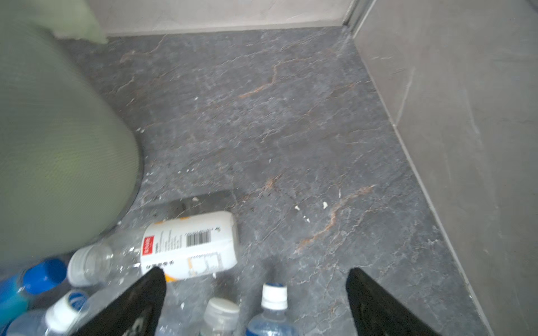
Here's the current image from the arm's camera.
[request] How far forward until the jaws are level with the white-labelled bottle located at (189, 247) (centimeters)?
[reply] Ignoring sideways offset, the white-labelled bottle located at (189, 247) is ahead of the fingertips along the gripper's pointing direction by 8.7cm.
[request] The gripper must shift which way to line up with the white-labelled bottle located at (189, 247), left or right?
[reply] In this image, the white-labelled bottle located at (189, 247) sits on the gripper's left.
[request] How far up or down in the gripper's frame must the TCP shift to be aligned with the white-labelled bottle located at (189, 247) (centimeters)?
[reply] The up/down offset of the white-labelled bottle located at (189, 247) from the tool axis, in the gripper frame, is 7.8cm down.
